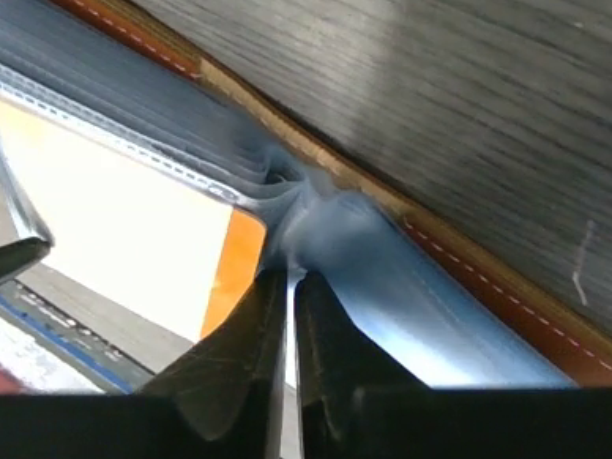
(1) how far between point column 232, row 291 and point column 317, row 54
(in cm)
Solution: Roughly 6 centimeters
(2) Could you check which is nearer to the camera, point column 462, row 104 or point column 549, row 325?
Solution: Point column 462, row 104
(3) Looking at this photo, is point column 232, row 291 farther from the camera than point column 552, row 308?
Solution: Yes
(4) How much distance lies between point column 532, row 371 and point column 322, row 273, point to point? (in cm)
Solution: Roughly 4 centimeters
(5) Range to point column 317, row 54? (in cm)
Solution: Roughly 10 centimeters
